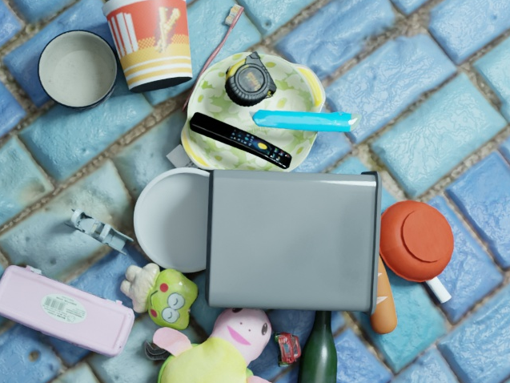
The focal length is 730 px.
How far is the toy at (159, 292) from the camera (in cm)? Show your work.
Edge pixels: (120, 283), (191, 305)
True size across the view ≈ 10.6 cm
Size in pixels = √((191 − 120)² + (305 − 283)²) = 74 px
Distance = focal length × true size ÷ size in pixels = 730 × 10.6 ÷ 74 = 104.6 cm
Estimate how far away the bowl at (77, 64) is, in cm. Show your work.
Edge pixels: (37, 69), (117, 69)
True size across the view ≈ 11.7 cm
Size in pixels = 117 − 37 = 80 px
Distance = focal length × true size ÷ size in pixels = 730 × 11.7 ÷ 80 = 106.8 cm
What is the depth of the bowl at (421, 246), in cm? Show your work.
Edge pixels: (416, 201), (416, 282)
True size across the view ≈ 11.6 cm
Size in pixels = 282 − 201 = 81 px
Distance = focal length × true size ÷ size in pixels = 730 × 11.6 ÷ 81 = 104.5 cm
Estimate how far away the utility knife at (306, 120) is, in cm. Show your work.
Edge pixels: (252, 119), (357, 122)
True size across the view ≈ 14.7 cm
Size in pixels = √((357 − 252)² + (122 − 119)²) = 105 px
Distance = focal length × true size ÷ size in pixels = 730 × 14.7 ÷ 105 = 102.2 cm
